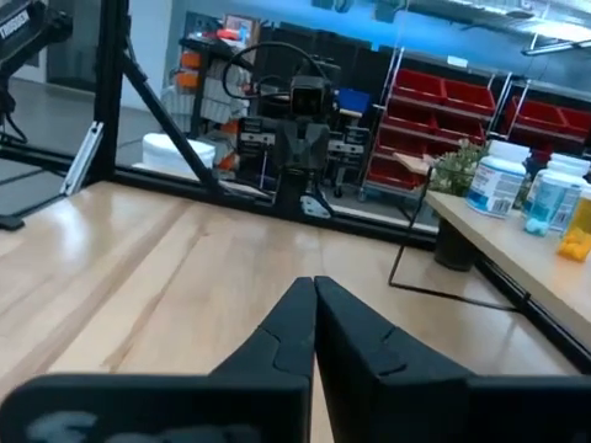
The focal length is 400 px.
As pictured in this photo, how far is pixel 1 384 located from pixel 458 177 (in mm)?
641

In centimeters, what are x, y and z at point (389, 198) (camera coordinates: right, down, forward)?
(99.8, -24.3, 432.6)

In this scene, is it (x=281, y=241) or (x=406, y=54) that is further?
(x=406, y=54)

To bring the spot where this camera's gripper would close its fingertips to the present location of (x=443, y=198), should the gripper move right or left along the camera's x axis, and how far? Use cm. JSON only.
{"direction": "right", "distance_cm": 18.3}

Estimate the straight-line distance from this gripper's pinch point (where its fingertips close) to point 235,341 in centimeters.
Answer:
29.7

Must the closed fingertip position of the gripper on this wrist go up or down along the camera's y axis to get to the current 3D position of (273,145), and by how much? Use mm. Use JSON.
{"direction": "up", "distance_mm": 125}

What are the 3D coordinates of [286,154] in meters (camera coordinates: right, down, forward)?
(-0.013, -0.089, 0.530)

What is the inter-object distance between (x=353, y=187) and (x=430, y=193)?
390.1 cm

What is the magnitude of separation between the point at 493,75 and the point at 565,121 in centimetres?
87.2

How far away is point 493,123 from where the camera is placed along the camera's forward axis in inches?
168.15

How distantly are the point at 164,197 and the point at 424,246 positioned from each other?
1.642 ft

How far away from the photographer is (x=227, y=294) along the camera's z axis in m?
0.461

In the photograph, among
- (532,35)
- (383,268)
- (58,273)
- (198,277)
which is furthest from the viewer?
(532,35)

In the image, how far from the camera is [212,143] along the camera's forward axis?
2826 millimetres

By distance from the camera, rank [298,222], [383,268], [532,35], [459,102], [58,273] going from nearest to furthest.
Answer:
[58,273] < [383,268] < [298,222] < [459,102] < [532,35]

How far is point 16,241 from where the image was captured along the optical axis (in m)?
0.457

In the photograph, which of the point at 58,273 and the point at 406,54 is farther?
the point at 406,54

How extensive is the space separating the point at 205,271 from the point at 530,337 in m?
0.434

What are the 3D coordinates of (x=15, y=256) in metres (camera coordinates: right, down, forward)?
(-0.314, 0.039, 0.426)

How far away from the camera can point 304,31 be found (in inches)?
168.98

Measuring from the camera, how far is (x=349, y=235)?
0.758m

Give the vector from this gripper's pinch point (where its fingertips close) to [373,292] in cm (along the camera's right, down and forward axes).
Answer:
(10.2, 7.8, 44.5)

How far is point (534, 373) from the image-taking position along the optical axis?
45.6 cm

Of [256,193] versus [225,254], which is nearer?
[225,254]

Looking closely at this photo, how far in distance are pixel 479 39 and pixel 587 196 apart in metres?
5.021

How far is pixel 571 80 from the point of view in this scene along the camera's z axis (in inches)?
180.97

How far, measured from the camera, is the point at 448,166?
686mm
